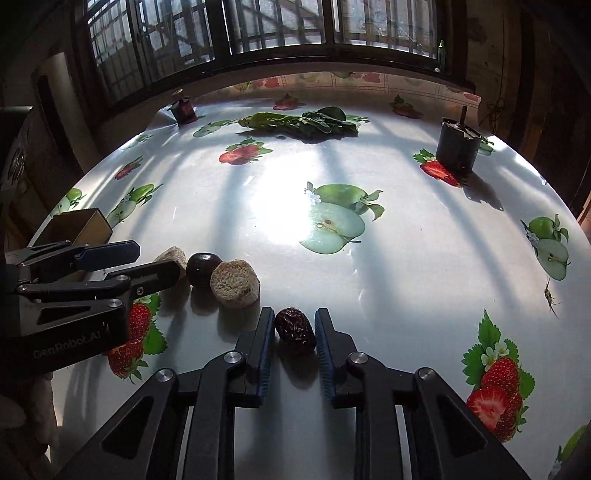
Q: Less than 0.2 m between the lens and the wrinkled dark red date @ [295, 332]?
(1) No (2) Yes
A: 2
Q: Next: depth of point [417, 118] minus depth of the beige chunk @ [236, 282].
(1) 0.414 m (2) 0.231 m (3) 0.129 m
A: 2
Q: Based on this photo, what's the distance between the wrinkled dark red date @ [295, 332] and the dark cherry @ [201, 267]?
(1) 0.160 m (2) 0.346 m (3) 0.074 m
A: 3
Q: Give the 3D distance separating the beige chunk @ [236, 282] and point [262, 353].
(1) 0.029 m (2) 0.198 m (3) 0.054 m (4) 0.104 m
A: 3
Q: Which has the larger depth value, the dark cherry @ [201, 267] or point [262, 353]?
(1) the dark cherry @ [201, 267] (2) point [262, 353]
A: 1
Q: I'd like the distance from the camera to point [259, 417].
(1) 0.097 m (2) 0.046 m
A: 1
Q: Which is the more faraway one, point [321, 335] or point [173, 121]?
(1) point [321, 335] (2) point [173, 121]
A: 2
